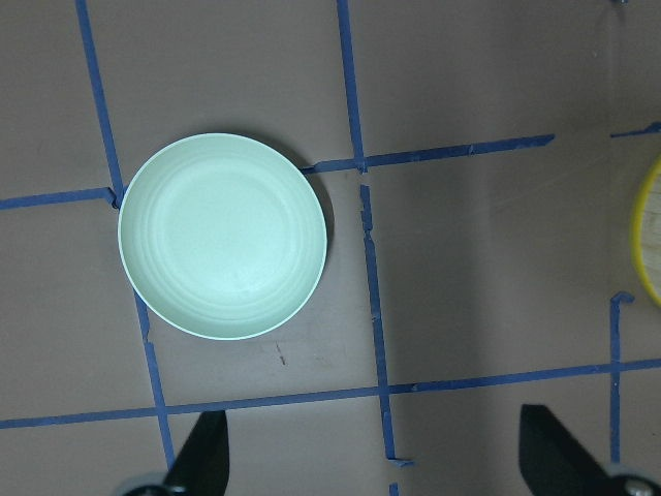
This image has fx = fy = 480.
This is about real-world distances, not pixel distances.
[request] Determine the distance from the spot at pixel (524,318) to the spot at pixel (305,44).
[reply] 344 mm.
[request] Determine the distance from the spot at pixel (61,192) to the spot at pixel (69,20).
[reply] 163 mm.
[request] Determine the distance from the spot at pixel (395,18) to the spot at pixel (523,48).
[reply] 121 mm.
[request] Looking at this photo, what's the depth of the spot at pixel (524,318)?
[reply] 488 mm.
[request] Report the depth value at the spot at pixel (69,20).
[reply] 447 mm.
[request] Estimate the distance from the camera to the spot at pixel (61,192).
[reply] 478 mm.
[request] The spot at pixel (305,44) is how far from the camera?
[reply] 445 mm.
